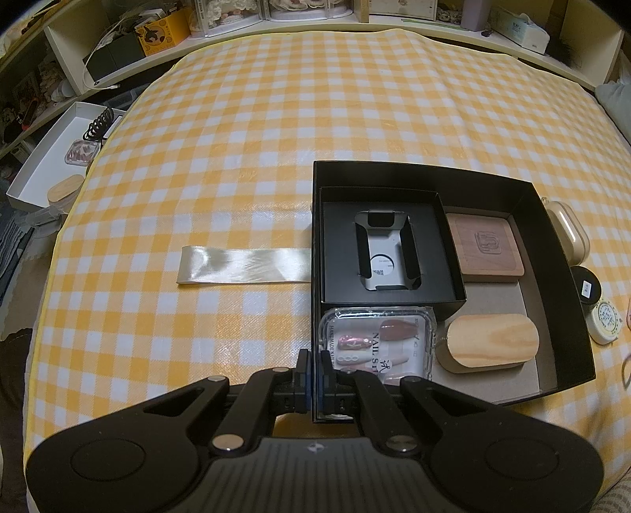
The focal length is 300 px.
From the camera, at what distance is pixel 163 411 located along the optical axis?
7.2 cm

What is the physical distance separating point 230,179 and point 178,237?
79 mm

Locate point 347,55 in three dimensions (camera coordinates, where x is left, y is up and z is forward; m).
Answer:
(-0.055, 0.382, 0.368)

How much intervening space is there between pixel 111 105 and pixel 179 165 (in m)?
0.53

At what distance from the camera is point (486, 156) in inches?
11.31

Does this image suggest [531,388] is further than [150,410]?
Yes

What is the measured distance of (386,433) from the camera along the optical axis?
0.06 meters

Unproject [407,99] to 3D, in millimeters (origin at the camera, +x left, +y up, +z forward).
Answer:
(-126, 253, 322)

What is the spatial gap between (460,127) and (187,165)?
335mm

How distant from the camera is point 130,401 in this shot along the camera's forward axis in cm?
19.6

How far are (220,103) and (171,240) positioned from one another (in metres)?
0.22

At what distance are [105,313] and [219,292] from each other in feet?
0.40

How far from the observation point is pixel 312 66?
356 millimetres

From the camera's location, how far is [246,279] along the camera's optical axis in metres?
0.23

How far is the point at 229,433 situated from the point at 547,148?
49.2cm

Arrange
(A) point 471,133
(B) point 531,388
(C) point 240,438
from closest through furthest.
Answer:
(C) point 240,438
(B) point 531,388
(A) point 471,133

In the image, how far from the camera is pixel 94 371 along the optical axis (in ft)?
0.67

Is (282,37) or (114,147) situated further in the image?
(282,37)

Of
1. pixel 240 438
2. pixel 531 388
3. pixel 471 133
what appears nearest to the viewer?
pixel 240 438

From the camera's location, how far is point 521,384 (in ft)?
0.62

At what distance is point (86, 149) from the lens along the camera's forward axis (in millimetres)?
468

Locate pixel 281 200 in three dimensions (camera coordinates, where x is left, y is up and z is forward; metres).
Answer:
(0.030, 0.082, 0.265)

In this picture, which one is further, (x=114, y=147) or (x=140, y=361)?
(x=114, y=147)
